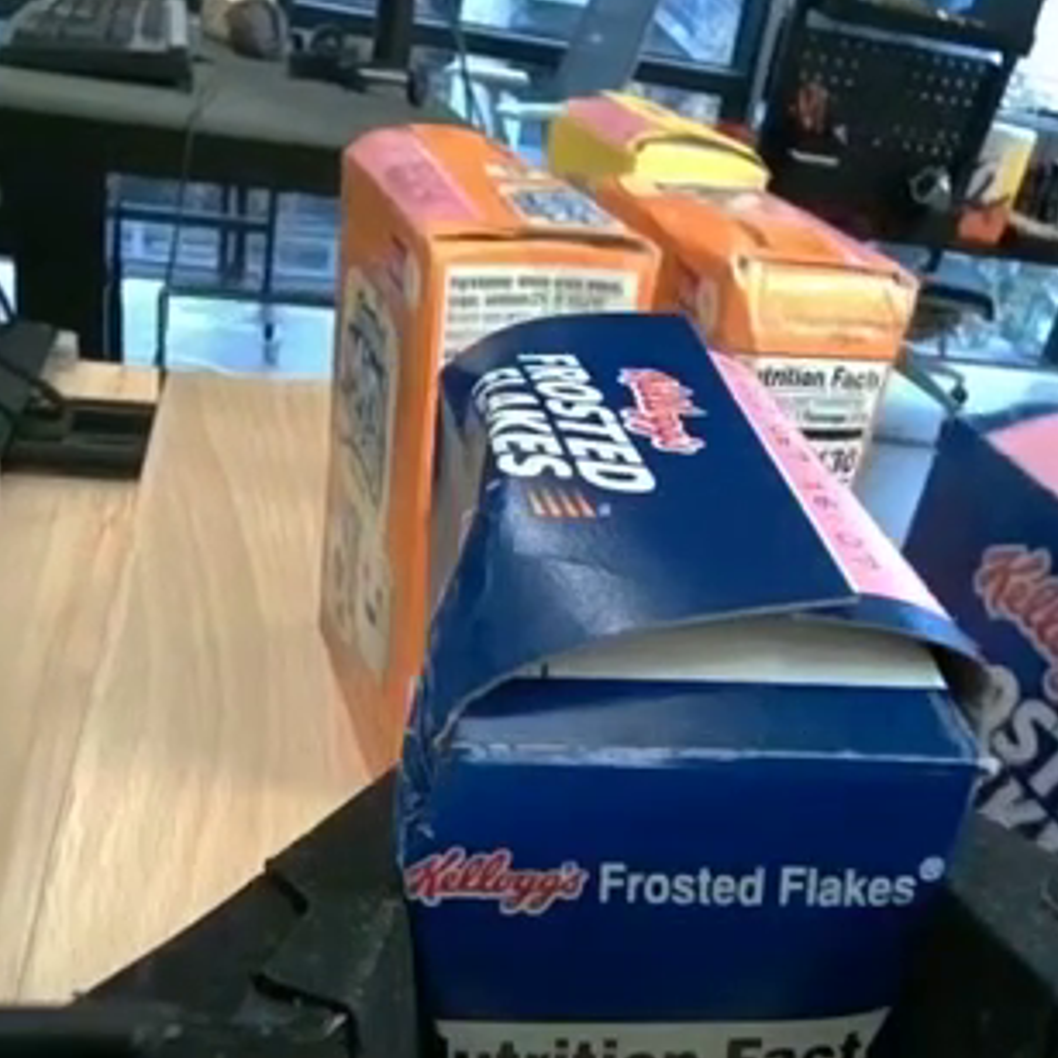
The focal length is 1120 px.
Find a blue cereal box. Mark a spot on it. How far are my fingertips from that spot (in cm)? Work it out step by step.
Where the fingertips would meet: at (641, 769), depth ≈ 10.9 cm
Blue cereal box: at (687, 773), depth ≈ 6.8 cm
Ahead = object depth - fingertip depth = 6.8 - 10.9 = -4.1 cm
Right of the fingertips ≈ -0.1 cm
Down from the fingertips ≈ -0.7 cm
Distance = √(ahead² + right² + down²) = √((-4.1)² + (-0.1)² + (-0.7)²) = 4.2 cm
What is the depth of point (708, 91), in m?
3.495
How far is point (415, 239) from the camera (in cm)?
18.7
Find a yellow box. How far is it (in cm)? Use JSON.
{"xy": [618, 136], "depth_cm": 30.4}
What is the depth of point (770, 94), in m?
2.118
